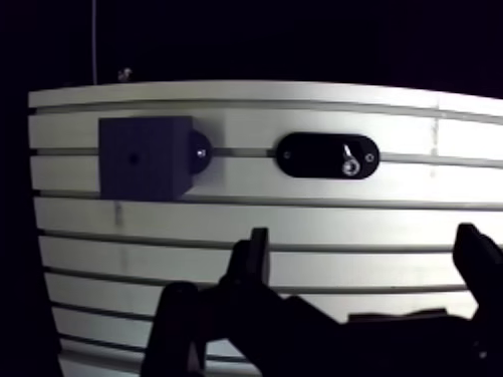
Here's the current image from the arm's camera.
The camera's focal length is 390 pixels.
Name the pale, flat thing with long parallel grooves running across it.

A slotted metal table or panel

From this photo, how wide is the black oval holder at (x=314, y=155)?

4.4 cm

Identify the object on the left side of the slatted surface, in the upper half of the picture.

It is a bluish-purple block with a small dark hole in its front face.

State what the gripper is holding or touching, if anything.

Nothing that can be seen

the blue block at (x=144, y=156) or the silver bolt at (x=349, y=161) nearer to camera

the blue block

